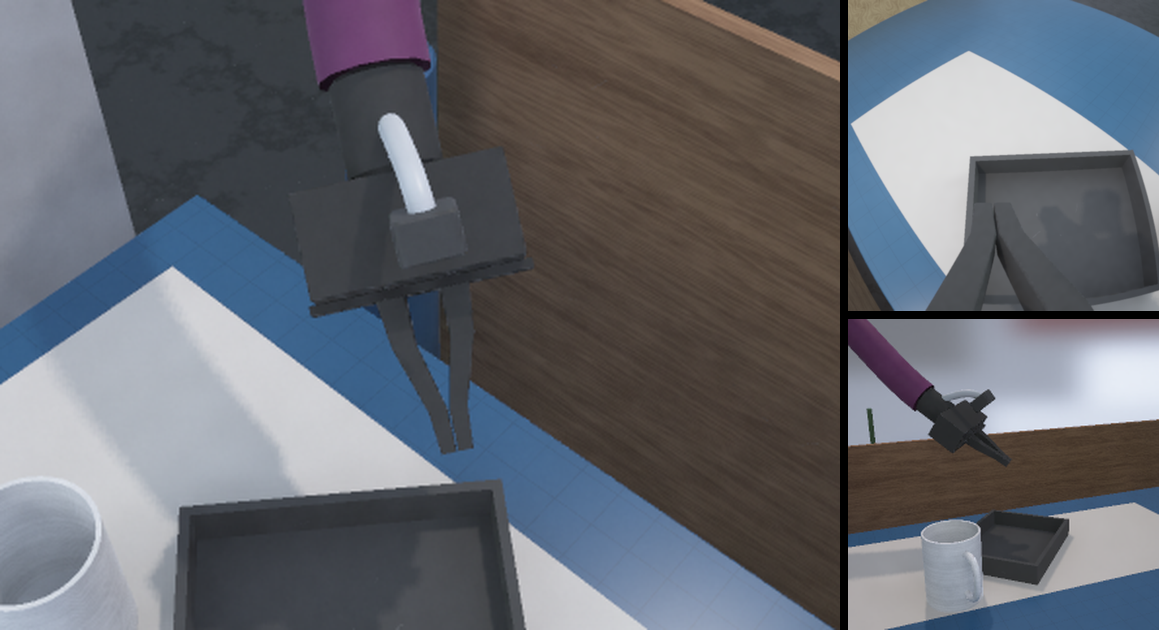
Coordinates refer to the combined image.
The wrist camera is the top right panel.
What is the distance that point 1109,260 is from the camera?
22.1 cm

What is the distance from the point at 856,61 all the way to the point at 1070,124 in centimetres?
54.4

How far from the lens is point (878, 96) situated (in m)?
0.394

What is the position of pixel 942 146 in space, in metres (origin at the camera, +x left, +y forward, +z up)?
(0.085, 0.318, 0.013)

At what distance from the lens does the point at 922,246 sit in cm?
23.9

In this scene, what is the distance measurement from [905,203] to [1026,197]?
14.9 centimetres

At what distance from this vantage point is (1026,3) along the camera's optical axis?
621mm

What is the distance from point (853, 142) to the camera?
0.330 m

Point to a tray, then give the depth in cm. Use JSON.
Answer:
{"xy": [1073, 220], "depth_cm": 25.0}

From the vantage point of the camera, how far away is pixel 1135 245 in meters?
0.228

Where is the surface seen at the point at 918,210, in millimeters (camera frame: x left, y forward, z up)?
(102, 264, -67)

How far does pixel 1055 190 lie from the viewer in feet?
0.893

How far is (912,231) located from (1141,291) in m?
0.259

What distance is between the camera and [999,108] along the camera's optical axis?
354mm
